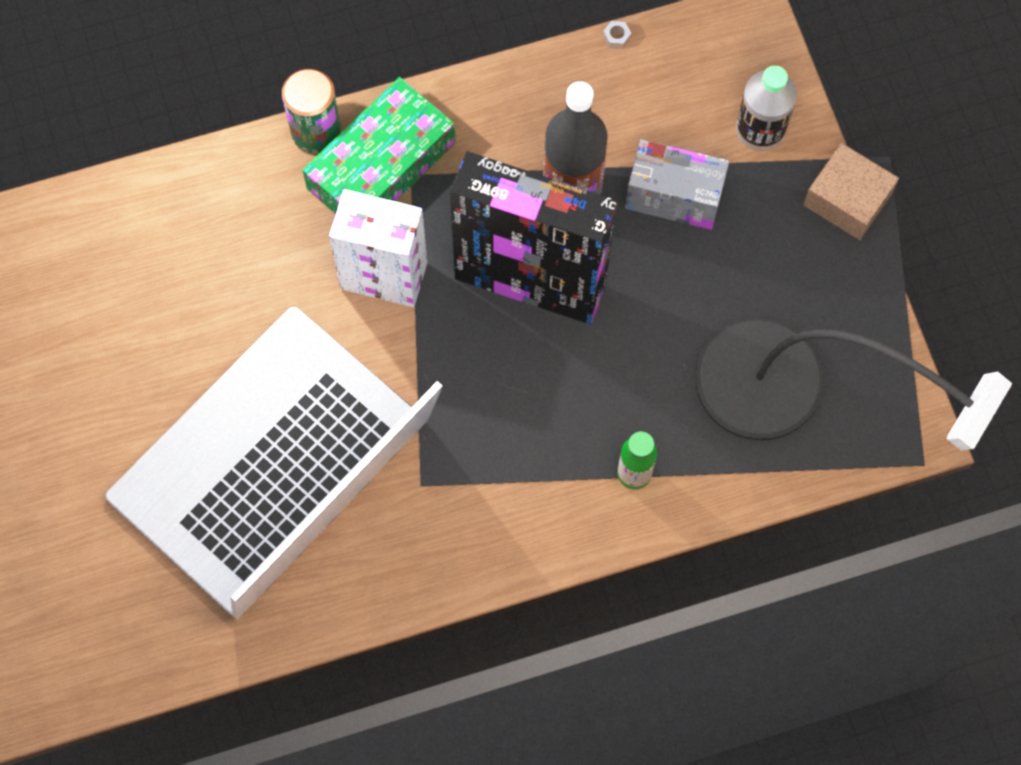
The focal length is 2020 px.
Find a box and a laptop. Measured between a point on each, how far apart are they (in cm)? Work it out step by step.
Box: pixel (676, 184), depth ≈ 256.6 cm
Laptop: pixel (266, 460), depth ≈ 251.5 cm
Offset across the image ≈ 62.0 cm
Depth offset = 256.6 − 251.5 = 5.1 cm
Distance = √(offset across the image² + depth offset²) = √(62.0² + 5.1²) = 62.2 cm
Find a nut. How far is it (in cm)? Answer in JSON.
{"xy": [616, 28], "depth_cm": 271.3}
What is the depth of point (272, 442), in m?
2.524
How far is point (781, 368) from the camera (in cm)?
255.1
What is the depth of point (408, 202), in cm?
264.2
